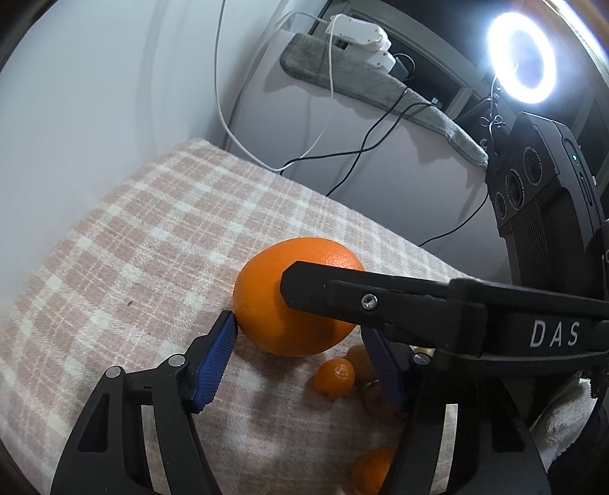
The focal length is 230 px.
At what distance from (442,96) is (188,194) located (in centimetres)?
127.1

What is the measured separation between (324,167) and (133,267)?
1.247 ft

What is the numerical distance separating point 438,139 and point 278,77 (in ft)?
1.011

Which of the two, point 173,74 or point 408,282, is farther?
point 173,74

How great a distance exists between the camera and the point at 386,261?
25.5 centimetres

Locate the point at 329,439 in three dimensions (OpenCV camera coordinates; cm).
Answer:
(1.8, 11.3, 10.8)

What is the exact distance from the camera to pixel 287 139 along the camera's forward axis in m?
0.398

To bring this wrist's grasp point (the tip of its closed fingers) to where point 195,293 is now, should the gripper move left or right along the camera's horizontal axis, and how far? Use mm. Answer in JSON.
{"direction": "left", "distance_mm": 68}

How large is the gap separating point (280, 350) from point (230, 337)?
0.083 feet

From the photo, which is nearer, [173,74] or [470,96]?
[173,74]

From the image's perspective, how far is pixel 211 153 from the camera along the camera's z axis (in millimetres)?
252

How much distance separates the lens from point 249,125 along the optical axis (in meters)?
0.385

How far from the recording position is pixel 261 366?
128mm

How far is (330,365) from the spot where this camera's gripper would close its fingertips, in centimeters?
3.8

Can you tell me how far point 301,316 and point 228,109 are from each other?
394 mm

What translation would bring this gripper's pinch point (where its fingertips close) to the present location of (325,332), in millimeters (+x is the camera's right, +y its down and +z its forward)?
(12, 2, -26)

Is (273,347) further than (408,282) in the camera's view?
Yes

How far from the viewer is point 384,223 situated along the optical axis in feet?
1.603

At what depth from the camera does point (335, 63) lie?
284mm

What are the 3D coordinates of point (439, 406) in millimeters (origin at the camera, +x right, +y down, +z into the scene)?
(41, 45, 49)

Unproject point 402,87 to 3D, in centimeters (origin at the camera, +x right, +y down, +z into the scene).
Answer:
(17.0, -27.6, 29.1)

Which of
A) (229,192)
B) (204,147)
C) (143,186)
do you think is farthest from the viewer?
(204,147)

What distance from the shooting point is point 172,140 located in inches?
8.90

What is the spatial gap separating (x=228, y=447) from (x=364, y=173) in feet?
1.479

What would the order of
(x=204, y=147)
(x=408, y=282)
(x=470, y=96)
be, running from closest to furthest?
(x=408, y=282) < (x=204, y=147) < (x=470, y=96)

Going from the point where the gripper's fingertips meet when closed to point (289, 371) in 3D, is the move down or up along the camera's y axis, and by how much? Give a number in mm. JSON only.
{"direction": "down", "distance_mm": 38}

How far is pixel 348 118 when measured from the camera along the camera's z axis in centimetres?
35.6
